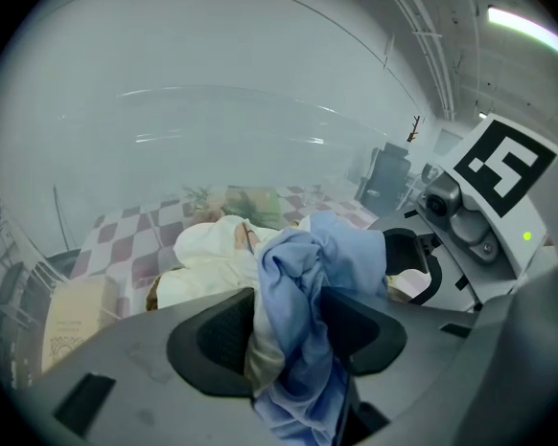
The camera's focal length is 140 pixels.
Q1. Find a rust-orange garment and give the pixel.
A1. I'd need a view that shows the rust-orange garment, and this one doesn't.

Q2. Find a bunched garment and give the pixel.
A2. [309, 272]

